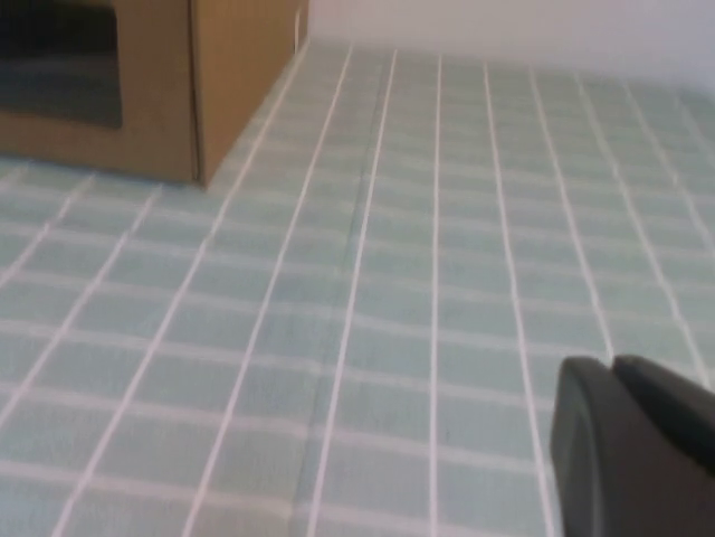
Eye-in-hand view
Operator: Where along the depth axis is the spot at pixel (198, 307), counting from the camera?
Robot: 37.1 cm
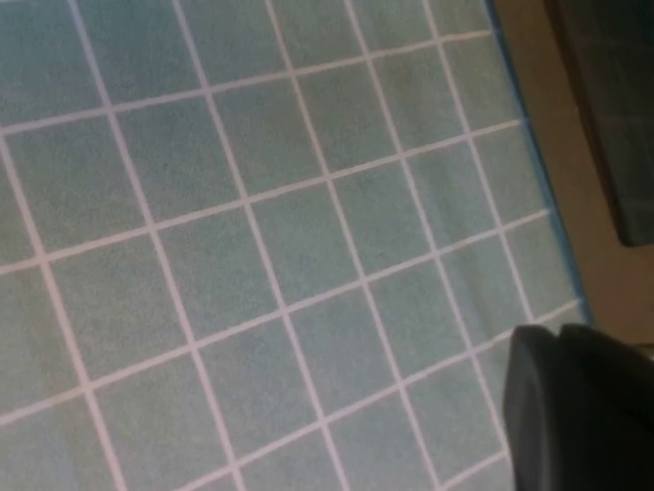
Operator: Where along the depth axis is the spot at pixel (631, 60), counting from the camera?
Robot: 29.0 cm
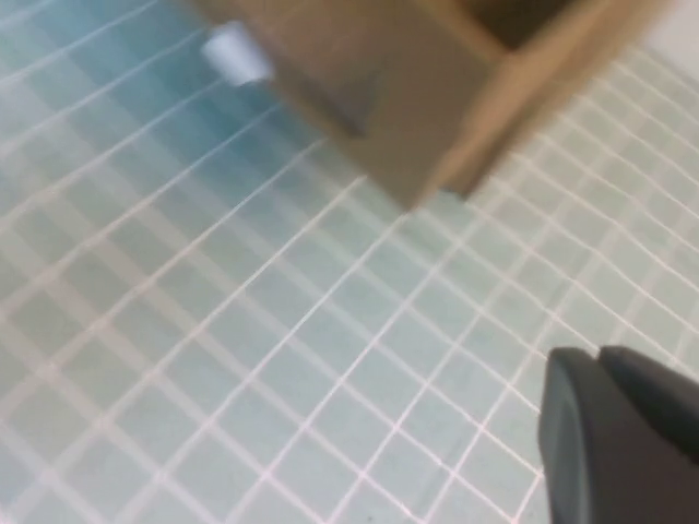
Operator: Where along the depth axis is the spot at pixel (672, 85), counting from the camera?
Robot: 70.0 cm
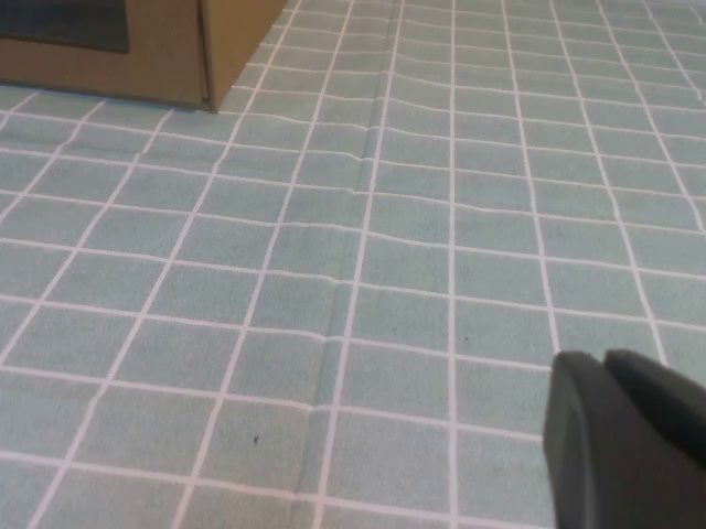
Operator: Where along the depth axis is the spot at pixel (449, 96), counting from the camera?
Robot: 49.4 cm
